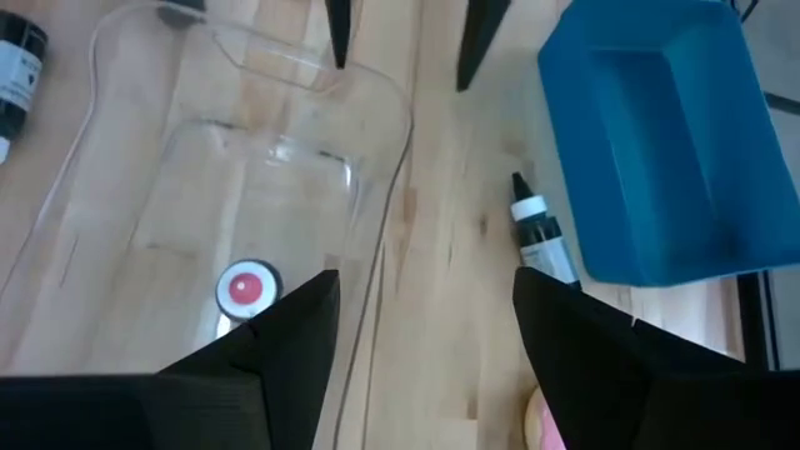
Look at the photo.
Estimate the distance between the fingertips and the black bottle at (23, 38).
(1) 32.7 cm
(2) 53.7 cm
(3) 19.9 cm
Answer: (1) 32.7 cm
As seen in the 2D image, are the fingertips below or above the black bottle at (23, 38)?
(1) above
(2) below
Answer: (2) below
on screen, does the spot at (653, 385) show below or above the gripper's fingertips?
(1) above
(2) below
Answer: (2) below
